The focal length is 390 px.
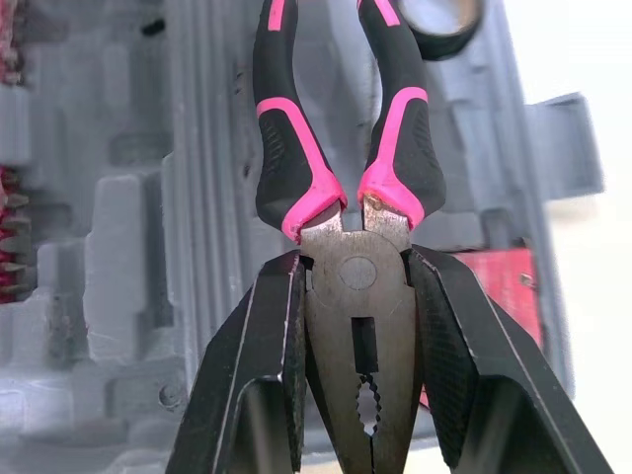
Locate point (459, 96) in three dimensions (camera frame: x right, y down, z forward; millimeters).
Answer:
(56, -54, 150)

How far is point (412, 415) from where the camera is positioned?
76 mm

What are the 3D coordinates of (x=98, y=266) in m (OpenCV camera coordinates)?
(-0.073, 0.010, 0.129)

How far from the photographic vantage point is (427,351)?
0.075 metres

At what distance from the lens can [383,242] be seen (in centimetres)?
8.6

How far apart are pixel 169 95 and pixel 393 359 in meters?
0.119

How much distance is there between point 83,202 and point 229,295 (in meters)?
0.061

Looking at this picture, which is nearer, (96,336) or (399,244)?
(399,244)

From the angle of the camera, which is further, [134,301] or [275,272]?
[134,301]

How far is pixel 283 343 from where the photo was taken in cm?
6.1

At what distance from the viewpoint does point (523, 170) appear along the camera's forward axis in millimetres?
148

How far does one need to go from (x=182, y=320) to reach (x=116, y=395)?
1.28 inches

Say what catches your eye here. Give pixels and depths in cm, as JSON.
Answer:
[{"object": "pliers", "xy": [355, 272], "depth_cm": 8.3}]

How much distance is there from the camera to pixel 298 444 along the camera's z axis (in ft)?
0.217

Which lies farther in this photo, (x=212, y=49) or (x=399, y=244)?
(x=212, y=49)

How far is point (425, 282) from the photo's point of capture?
7.8 centimetres

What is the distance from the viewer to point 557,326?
139mm

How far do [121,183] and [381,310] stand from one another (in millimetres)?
103
